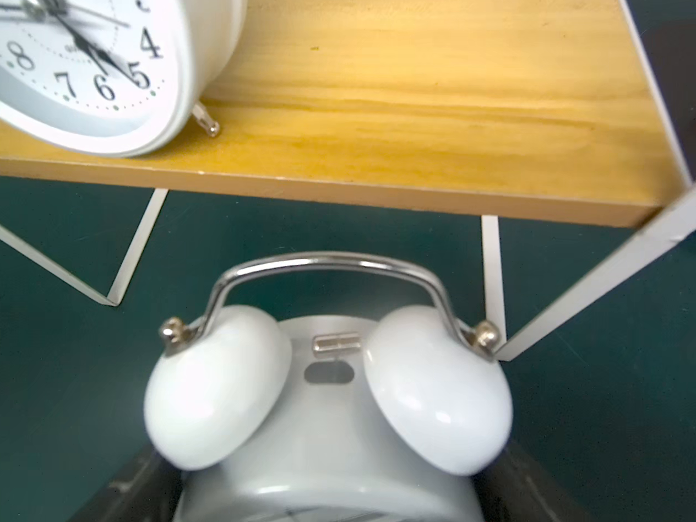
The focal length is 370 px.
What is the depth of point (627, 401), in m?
0.23
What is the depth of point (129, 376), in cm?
26.9
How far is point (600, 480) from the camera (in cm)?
21.4
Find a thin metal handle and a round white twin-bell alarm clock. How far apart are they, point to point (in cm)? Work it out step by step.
Thin metal handle: at (179, 335), depth ≈ 8.6 cm
Round white twin-bell alarm clock: at (329, 423), depth ≈ 8.1 cm
Difference across the image ≈ 3.8 cm
Depth difference = 8.6 - 8.1 = 0.5 cm
Total distance = √(difference across the image² + depth difference²) = √(3.8² + 0.5²) = 3.8 cm
